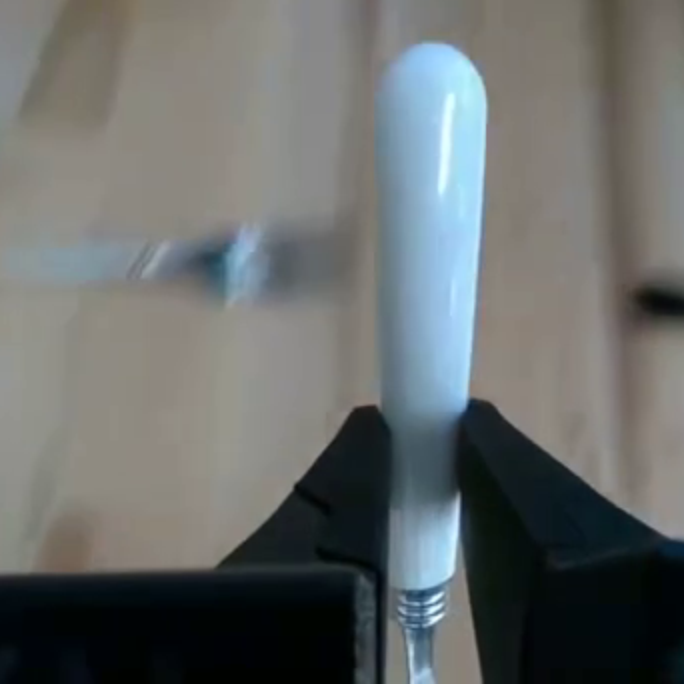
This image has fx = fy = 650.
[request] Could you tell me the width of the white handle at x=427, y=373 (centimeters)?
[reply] 1.3 centimeters.
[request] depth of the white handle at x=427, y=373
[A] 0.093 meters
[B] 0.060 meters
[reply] [A]
